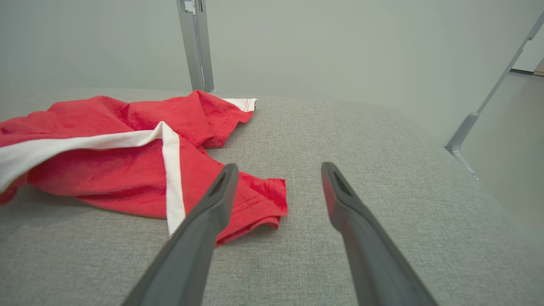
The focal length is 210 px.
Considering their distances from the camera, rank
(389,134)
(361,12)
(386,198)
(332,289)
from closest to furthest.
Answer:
(332,289) < (386,198) < (389,134) < (361,12)

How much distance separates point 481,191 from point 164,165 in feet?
1.19

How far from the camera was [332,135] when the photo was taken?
1.003 ft

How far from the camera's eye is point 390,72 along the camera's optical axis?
66.7 cm

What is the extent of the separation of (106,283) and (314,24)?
682 millimetres

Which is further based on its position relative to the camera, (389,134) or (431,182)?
(389,134)

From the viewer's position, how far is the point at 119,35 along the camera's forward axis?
23.43 inches

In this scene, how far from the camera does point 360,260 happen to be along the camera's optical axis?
66mm

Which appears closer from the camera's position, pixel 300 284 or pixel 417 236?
pixel 300 284

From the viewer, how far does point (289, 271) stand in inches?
6.29

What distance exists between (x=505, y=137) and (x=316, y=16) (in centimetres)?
74.8

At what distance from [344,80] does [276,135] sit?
1.660 feet

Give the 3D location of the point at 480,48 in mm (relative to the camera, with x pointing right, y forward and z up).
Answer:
(641, 615, 321)

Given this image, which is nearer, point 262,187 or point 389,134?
point 262,187

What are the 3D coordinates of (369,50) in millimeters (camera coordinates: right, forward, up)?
(295, 631, 308)

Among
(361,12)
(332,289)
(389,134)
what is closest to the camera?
(332,289)

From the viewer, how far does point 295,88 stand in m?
0.71

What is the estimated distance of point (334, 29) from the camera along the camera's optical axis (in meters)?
0.60

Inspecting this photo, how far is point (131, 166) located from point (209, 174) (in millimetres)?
77

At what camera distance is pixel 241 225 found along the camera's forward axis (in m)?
0.15

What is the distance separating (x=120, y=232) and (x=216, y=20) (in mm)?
610

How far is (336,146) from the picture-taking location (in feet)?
0.94

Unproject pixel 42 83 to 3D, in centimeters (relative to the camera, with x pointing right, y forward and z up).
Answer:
(-78.6, 67.4, 23.7)
